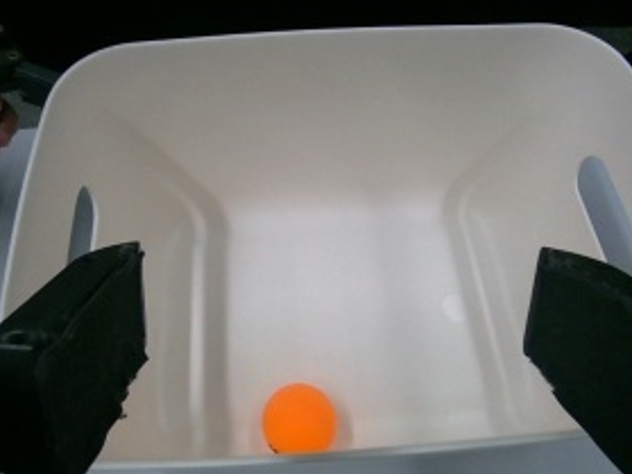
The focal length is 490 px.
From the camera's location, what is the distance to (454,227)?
0.348 meters

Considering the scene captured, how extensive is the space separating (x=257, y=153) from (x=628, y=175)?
0.190 m

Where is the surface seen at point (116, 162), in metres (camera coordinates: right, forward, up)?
(-0.106, 0.254, 0.040)

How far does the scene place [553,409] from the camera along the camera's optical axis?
29.1cm

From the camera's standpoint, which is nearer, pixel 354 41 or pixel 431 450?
pixel 431 450

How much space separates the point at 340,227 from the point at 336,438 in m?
0.138

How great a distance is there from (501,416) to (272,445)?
0.444 ft

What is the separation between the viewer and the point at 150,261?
30.2cm

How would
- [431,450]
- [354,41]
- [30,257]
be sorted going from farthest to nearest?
[354,41] → [30,257] → [431,450]

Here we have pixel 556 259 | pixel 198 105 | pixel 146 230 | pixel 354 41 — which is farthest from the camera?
pixel 146 230

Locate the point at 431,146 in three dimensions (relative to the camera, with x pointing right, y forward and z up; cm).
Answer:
(7.1, 30.9, 5.6)

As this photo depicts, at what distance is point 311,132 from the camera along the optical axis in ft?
0.937

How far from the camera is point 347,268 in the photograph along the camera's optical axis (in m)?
0.336

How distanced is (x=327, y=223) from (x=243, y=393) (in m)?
0.127

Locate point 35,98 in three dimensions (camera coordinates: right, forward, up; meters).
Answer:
(-0.156, 0.263, 0.077)

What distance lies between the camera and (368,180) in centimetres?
33.3

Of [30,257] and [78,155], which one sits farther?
[78,155]

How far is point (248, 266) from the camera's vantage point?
1.093ft

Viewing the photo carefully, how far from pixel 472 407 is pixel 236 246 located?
0.179 meters

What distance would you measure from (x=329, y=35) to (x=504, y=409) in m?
0.232

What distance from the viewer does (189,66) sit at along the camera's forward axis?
23.3 centimetres

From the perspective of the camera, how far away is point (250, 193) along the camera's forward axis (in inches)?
13.05
